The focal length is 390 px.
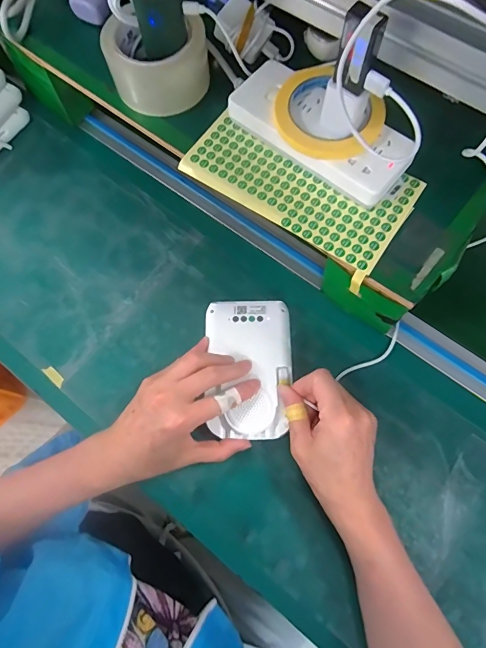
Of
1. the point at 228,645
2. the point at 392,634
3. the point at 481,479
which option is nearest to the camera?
the point at 392,634

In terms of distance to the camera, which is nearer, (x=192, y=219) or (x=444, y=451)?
(x=444, y=451)

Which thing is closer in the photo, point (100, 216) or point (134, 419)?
point (134, 419)

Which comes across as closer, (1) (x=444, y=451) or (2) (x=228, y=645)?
(2) (x=228, y=645)

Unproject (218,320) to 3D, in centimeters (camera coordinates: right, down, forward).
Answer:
(-2.8, -0.4, 43.8)

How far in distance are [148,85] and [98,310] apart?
254 mm

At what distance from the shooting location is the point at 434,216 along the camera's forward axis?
38.1 cm

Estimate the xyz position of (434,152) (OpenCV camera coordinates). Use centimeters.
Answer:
(19.4, -17.3, 39.4)

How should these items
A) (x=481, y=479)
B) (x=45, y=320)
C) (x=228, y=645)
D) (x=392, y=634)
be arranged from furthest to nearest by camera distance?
(x=45, y=320), (x=481, y=479), (x=228, y=645), (x=392, y=634)

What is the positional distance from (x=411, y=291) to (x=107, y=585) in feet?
1.183

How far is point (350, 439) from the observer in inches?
13.76

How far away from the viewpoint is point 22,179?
55.8 cm

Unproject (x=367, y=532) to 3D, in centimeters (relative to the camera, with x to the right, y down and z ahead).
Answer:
(11.0, 18.6, 34.6)

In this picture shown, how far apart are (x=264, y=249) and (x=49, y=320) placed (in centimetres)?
27.7

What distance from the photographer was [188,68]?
15.52 inches

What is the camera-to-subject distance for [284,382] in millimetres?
414

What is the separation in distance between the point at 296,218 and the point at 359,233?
0.205 feet

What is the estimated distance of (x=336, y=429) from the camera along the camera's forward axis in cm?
34.5

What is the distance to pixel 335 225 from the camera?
1.251 ft

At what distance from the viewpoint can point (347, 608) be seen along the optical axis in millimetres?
359

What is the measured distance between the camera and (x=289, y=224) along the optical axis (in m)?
0.382

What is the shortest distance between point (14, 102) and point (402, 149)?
508 mm

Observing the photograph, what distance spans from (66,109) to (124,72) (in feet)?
0.570
